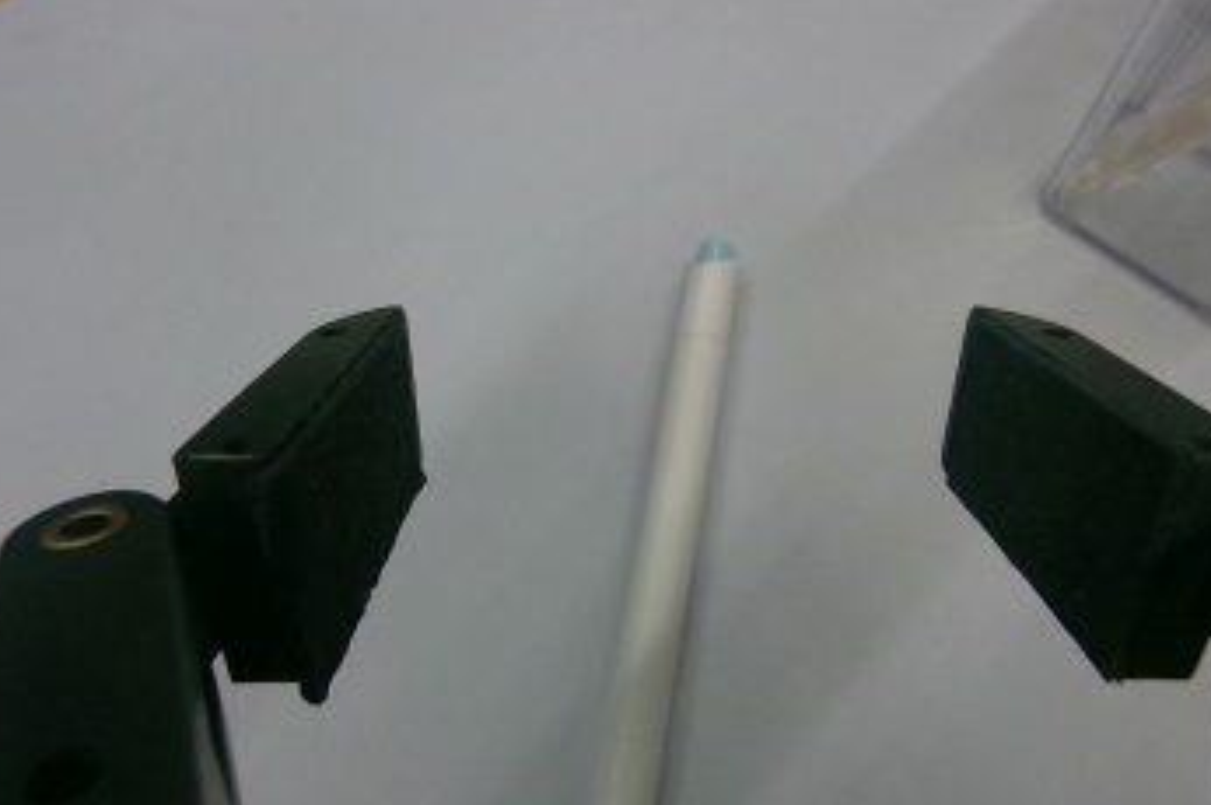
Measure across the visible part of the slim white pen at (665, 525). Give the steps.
True span ≈ 1.3 cm
Opposite edges: (643, 521), (698, 531)
Span in the image = sqrt((698 - 643)^2 + (531 - 521)^2) = 56 px
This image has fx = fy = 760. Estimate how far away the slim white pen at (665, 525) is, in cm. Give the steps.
Distance from the camera = focal length * true span / span in the image = 760 * 1.3 / 56 = 17.6 cm
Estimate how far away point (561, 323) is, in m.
0.202
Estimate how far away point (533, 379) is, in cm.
19.6
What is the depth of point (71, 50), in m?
0.271
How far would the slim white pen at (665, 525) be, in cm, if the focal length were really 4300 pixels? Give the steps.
Distance from the camera = focal length * true span / span in the image = 4300 * 1.3 / 56 = 99.8 cm
